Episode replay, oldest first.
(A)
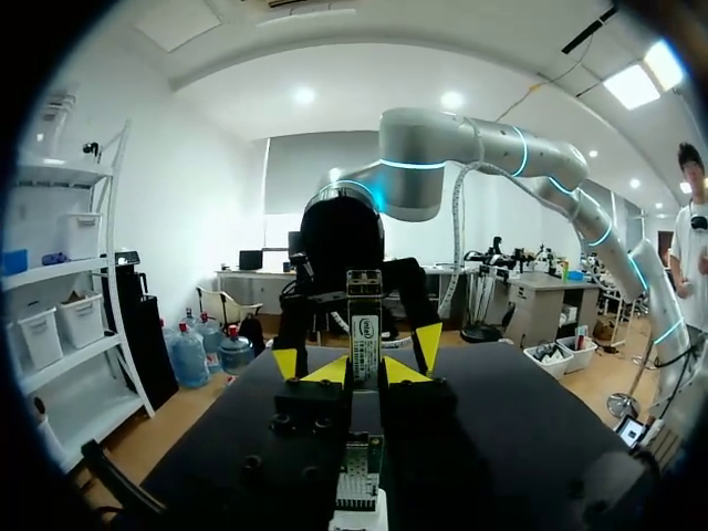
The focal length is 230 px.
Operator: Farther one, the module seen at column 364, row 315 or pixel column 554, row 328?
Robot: pixel column 554, row 328
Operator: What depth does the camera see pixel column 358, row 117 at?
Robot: 2.40 m
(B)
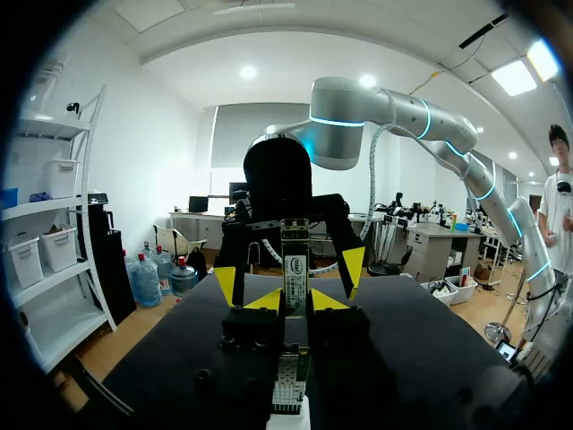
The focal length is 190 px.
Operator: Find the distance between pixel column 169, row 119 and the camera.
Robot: 1.91 m
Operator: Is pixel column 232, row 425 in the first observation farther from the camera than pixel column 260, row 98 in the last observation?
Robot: nope
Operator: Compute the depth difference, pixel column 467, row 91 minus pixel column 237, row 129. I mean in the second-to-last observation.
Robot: -0.71 m
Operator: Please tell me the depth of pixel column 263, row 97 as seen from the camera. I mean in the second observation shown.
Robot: 2.54 m
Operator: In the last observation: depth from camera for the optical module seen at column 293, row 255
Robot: 0.10 m
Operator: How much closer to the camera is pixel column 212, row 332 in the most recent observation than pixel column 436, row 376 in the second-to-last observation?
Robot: 0.16 m
